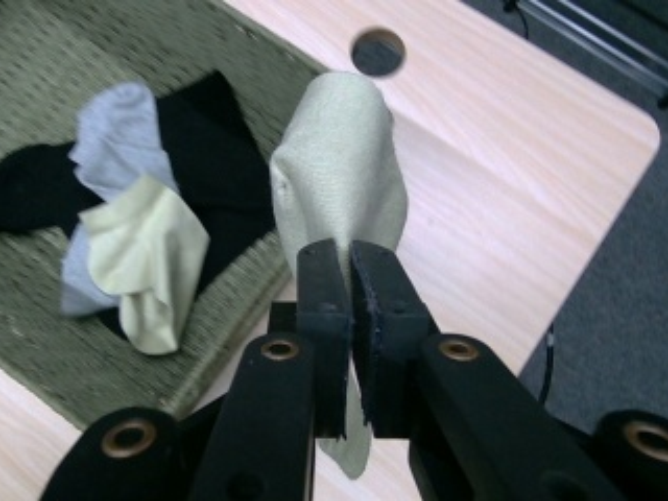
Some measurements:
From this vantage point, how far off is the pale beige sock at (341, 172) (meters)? It's about 0.128 m away.
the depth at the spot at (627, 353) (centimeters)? The spot at (627, 353) sits about 107.2 cm away.
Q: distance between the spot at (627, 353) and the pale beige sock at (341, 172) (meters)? About 1.181 m, straight-line.
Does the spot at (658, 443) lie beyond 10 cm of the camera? no
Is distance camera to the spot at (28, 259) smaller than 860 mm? yes
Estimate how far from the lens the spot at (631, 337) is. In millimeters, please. I'd say 1077 mm.
